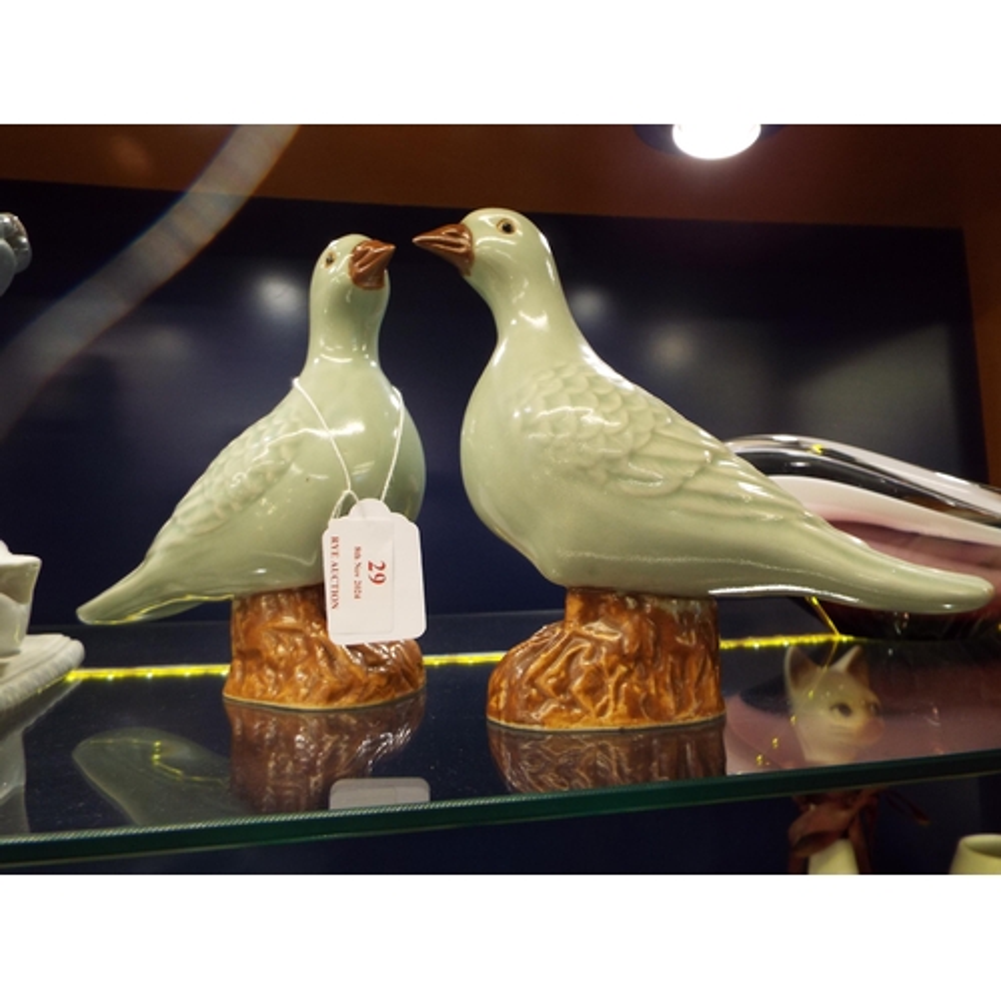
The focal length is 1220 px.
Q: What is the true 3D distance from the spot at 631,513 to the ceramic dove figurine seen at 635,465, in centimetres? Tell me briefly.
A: Estimated: 1.5 cm.
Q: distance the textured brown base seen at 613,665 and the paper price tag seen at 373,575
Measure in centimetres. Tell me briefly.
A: ~8.8 cm
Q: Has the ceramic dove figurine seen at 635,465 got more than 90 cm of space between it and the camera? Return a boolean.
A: False
